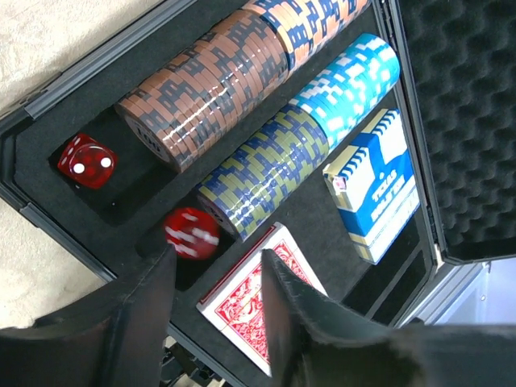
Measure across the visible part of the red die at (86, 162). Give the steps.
Actual size ≈ 1.7 cm
Edge pixels: (76, 180), (99, 144)
Apparent size = √((99 − 76)² + (180 − 144)²) = 43 px
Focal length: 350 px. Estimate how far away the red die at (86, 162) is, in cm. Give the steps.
Distance = focal length × actual size ÷ apparent size = 350 × 1.7 ÷ 43 = 13.8 cm
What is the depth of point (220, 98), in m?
0.14
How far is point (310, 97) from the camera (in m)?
0.18
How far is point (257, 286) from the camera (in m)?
0.20
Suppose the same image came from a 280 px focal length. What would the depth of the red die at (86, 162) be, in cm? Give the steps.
Distance = focal length × actual size ÷ apparent size = 280 × 1.7 ÷ 43 = 11.1 cm
